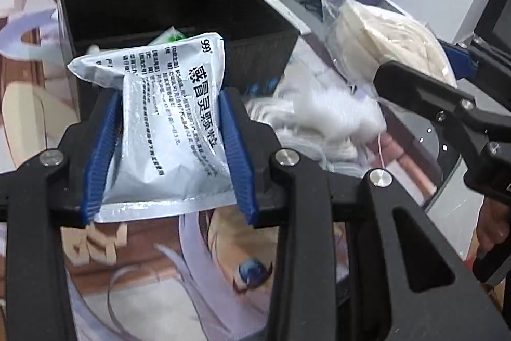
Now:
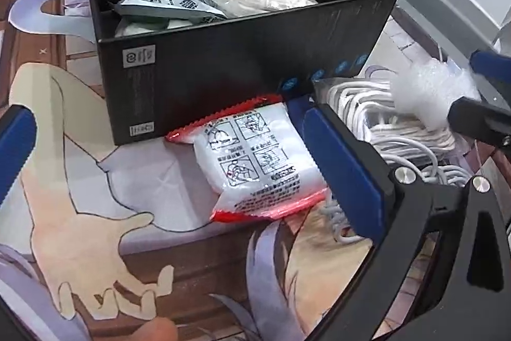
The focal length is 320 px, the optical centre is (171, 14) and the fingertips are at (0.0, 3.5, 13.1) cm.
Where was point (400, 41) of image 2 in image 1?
[315, 68]
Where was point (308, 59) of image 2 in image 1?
[225, 83]
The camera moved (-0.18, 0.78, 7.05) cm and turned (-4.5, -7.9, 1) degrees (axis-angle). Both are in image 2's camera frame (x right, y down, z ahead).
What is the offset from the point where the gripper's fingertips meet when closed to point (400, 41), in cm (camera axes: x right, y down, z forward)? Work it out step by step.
Same point in image 1: (315, 68)
Lens distortion: too large to triangulate
Depth by eye ≈ 23.8 cm
Right of the camera ≈ 21.0 cm
Down from the camera ≈ 2.5 cm
Offset = (right, down, depth) - fingertips = (21.0, 2.5, 23.8) - (0.0, 3.5, 13.1) = (21.0, -1.0, 10.7) cm
Between the fingers? no
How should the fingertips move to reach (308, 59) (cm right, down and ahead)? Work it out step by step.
Same point in image 1: (225, 83)
Lens distortion: too large to triangulate
Depth by eye ≈ 16.5 cm
Right of the camera ≈ 7.6 cm
Down from the camera ≈ 2.5 cm
Offset = (right, down, depth) - fingertips = (7.6, 2.5, 16.5) - (0.0, 3.5, 13.1) = (7.6, -1.0, 3.4) cm
Between the fingers? no
